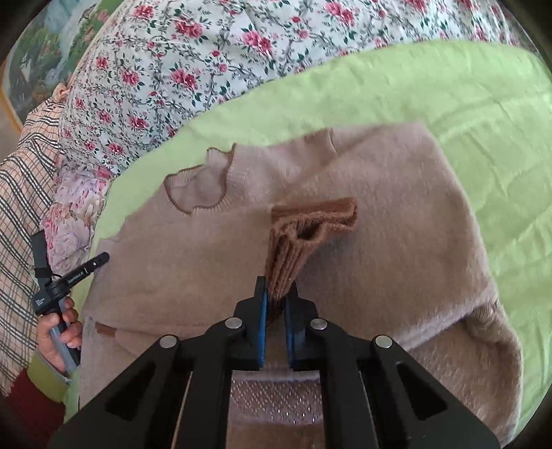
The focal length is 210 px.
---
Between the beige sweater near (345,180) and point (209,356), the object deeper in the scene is the beige sweater near (345,180).
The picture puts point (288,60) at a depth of 0.248 m.
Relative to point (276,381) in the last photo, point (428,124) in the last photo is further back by 0.044 m.
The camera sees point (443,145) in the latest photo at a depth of 0.123 m.
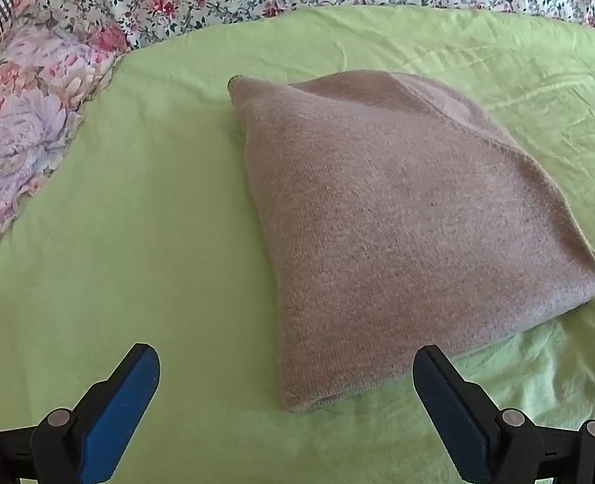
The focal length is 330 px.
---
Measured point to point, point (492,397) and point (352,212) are 0.148 m apart.
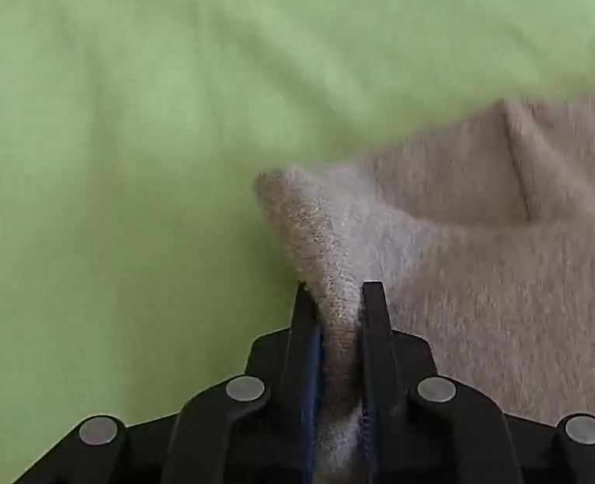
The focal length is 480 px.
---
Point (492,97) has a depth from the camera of 0.176 m.
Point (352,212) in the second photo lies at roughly 0.199 m from the camera.
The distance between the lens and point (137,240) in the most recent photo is 0.153 m.
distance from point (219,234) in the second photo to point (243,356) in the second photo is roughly 0.110 m
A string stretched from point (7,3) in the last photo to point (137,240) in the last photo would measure 0.172 m.
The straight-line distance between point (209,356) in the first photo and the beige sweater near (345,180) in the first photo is 0.136 m.
